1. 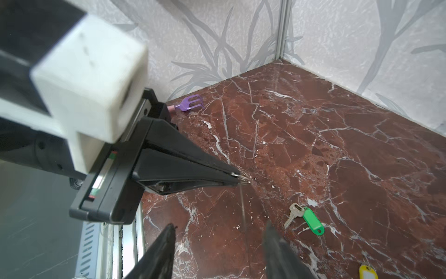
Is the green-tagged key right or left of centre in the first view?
right
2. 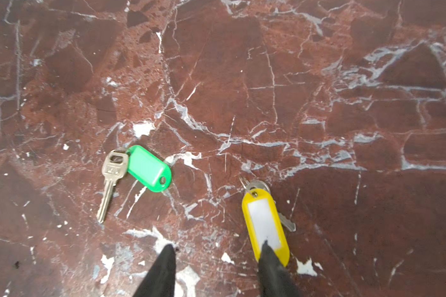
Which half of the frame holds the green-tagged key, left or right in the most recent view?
left
